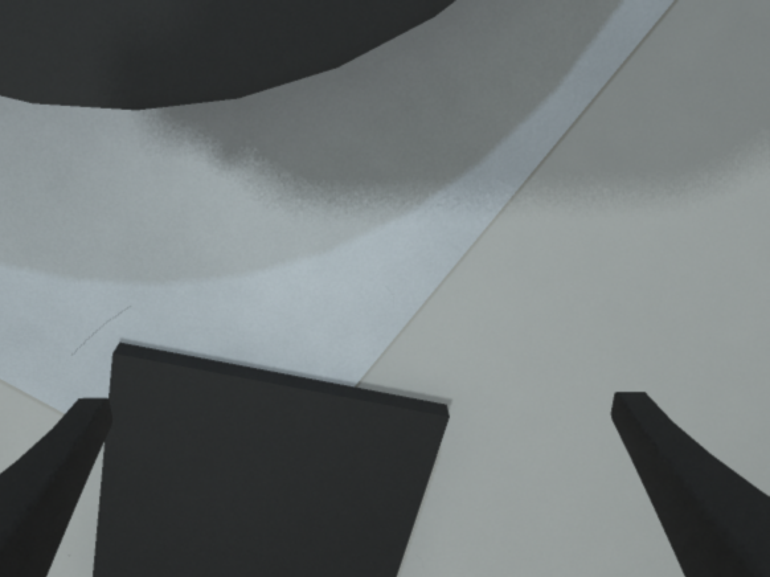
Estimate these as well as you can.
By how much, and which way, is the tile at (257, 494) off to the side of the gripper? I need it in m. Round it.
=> 0.03 metres to the left.
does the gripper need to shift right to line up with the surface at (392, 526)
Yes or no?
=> Yes.
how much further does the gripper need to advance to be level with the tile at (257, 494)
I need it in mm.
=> 70 millimetres.
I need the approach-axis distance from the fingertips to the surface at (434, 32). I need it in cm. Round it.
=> 8 centimetres.
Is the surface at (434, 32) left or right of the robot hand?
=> Right.
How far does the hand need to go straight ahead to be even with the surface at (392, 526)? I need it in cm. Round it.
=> 7 centimetres.
